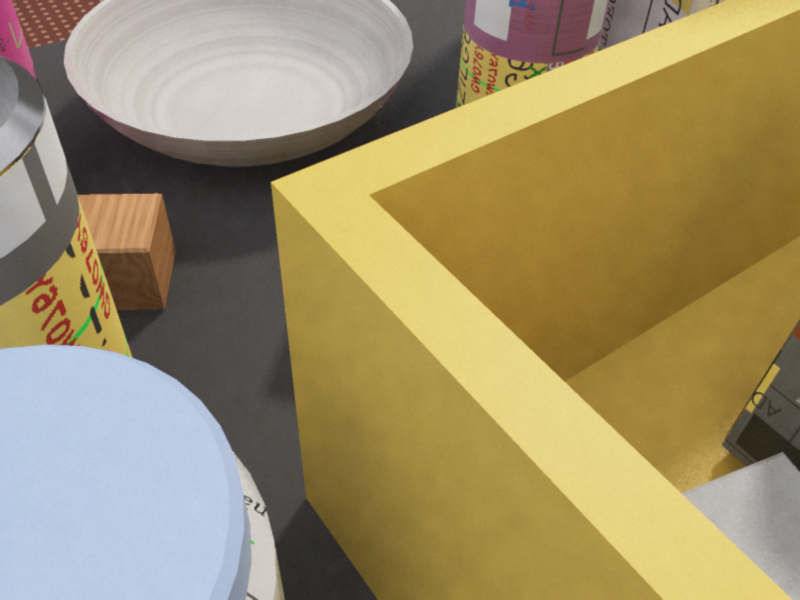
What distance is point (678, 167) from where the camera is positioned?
8.87 inches

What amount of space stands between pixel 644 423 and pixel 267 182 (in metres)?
0.181

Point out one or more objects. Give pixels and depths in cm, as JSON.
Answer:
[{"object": "cube", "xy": [132, 247], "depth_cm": 27.2}]

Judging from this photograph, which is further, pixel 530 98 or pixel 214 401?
pixel 214 401

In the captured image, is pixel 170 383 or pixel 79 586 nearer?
pixel 79 586

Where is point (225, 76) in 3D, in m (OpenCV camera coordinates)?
(-0.084, -0.107, 0.392)

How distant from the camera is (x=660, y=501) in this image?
11.2 cm

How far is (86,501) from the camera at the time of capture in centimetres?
12.4

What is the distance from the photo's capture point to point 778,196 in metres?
0.285

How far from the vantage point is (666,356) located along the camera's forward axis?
0.282 metres

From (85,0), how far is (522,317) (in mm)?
2310

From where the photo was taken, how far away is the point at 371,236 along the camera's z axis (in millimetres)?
147

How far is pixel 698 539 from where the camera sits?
10.8cm

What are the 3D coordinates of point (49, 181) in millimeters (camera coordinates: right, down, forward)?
(-76, -26, 176)

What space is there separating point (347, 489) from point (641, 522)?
10.5cm

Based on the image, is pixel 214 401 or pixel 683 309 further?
pixel 683 309

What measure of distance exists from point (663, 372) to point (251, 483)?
0.570ft

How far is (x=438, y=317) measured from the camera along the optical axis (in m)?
0.134
